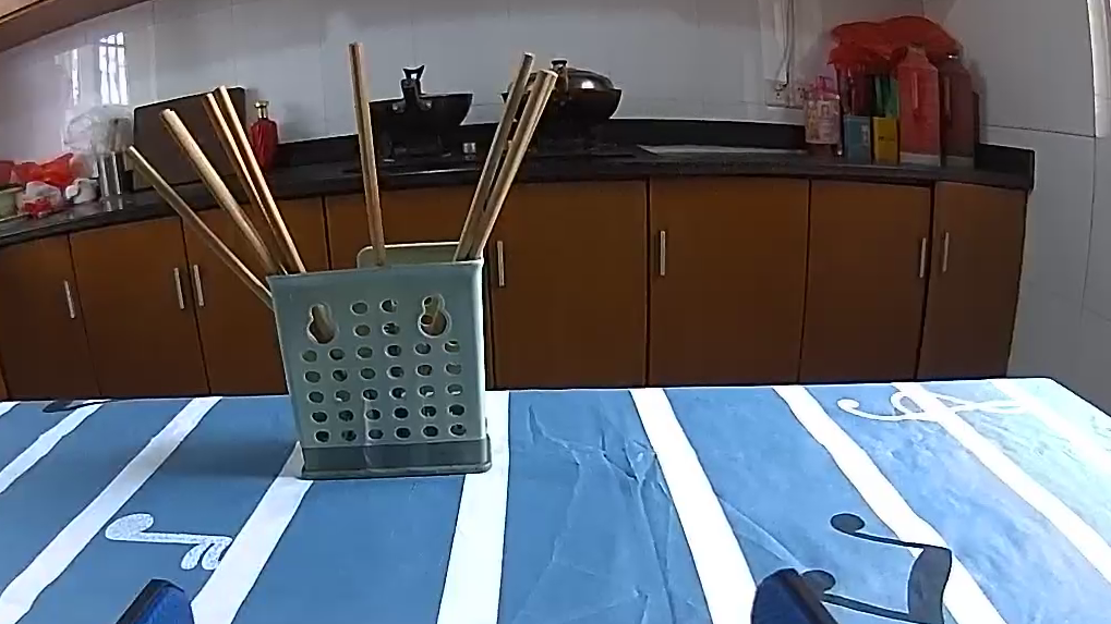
[request] If someone blew on the chopstick at (236, 213) from the side facing away from the middle of the photo, which way would it drift in the image, left or right?
a: right
b: left
[reply] a
[request] Scanning the image like a line of English text, which would you come to first, the chopstick at (236, 213) or the stick at (484, 190)?
a: the chopstick
b: the stick
[reply] a
[request] If the camera pans right, will the pale green slotted utensil holder at (387, 395) drift toward the middle of the frame?
a: yes
b: no
[reply] b
